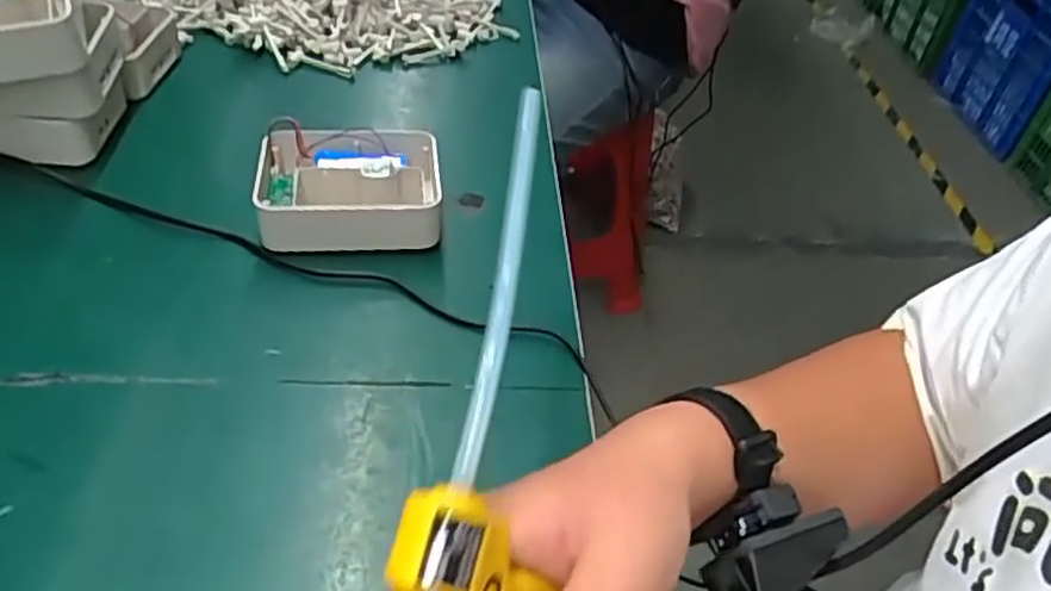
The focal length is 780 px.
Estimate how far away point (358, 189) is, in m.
0.549
